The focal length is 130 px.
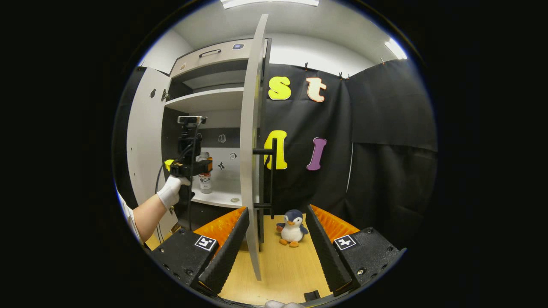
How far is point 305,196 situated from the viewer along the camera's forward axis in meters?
1.051

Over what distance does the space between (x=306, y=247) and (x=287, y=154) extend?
0.731 m

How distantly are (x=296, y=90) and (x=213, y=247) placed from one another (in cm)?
108.4

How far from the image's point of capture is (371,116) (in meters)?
0.716

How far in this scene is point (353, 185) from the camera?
986 millimetres

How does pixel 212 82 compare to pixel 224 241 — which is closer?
pixel 224 241

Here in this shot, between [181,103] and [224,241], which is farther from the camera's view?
[181,103]

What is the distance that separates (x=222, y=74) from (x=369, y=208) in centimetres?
145.7

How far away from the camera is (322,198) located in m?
1.073

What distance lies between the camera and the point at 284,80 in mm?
805

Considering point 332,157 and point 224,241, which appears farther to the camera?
point 332,157

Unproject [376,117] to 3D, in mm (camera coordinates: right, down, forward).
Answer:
(788, -407, 671)

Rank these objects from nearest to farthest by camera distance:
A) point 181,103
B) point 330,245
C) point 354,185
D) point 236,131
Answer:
point 330,245 < point 181,103 < point 236,131 < point 354,185

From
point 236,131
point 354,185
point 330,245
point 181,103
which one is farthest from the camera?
point 354,185

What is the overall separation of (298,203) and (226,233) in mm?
1049

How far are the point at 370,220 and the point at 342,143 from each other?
32.05 inches

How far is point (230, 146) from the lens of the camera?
72.2 cm

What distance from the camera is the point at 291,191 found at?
1.025 meters

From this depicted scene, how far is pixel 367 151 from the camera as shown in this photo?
0.837 metres

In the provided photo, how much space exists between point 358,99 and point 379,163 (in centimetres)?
64.2

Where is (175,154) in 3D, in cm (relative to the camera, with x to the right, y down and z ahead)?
(-57.3, -6.7, 57.8)

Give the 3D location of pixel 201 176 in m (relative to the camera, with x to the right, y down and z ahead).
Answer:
(-0.338, 0.067, 0.533)

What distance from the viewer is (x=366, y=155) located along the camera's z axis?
2.787ft
